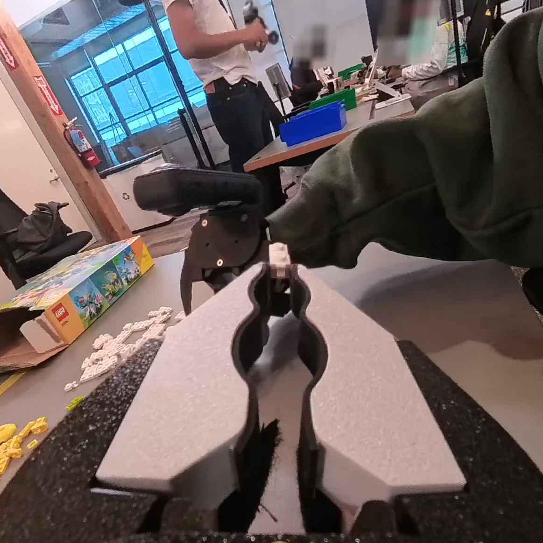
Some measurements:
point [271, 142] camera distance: 2270 mm.
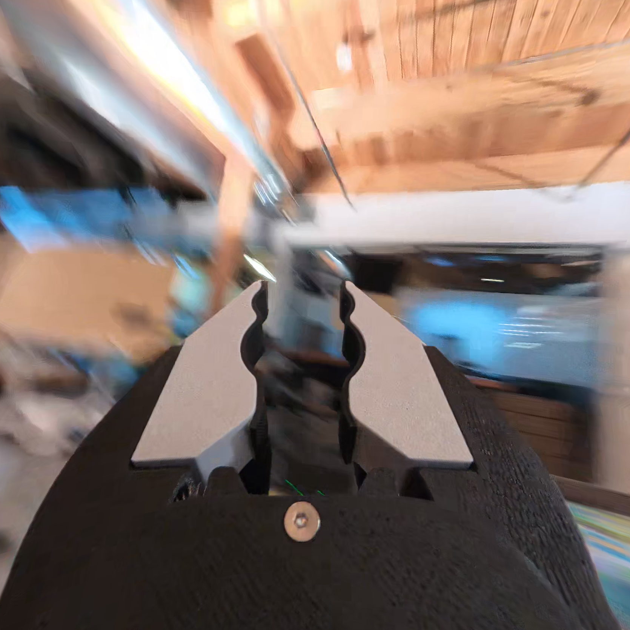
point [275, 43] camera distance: 2609 mm.
